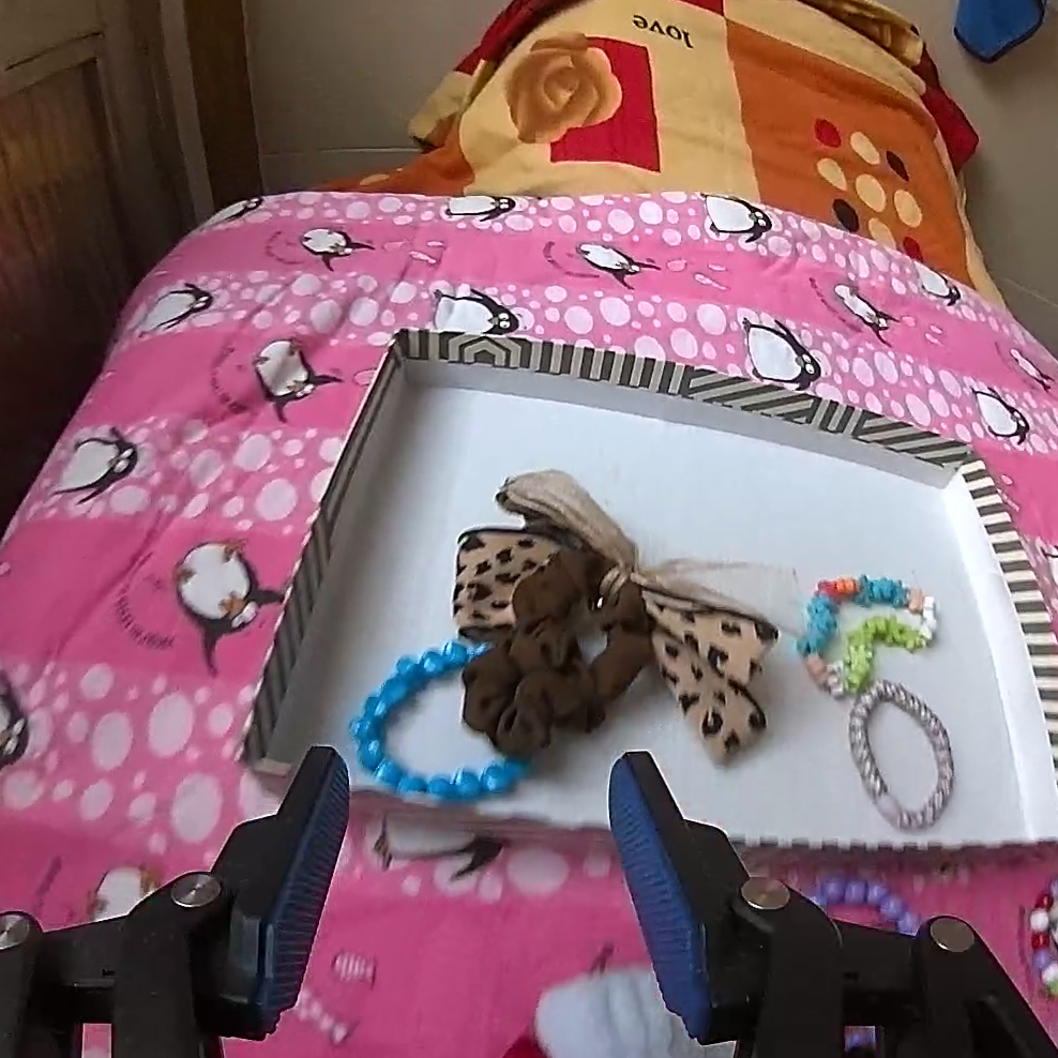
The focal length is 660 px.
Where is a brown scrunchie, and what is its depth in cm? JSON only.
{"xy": [534, 681], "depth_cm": 20.7}
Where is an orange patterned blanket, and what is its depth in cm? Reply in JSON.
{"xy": [635, 67], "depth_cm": 40.4}
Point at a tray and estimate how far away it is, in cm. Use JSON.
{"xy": [707, 464], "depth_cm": 30.6}
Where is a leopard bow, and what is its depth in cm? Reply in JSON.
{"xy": [707, 643], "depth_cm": 21.4}
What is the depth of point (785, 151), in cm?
41.4
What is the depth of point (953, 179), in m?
0.434
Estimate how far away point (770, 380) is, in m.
0.351
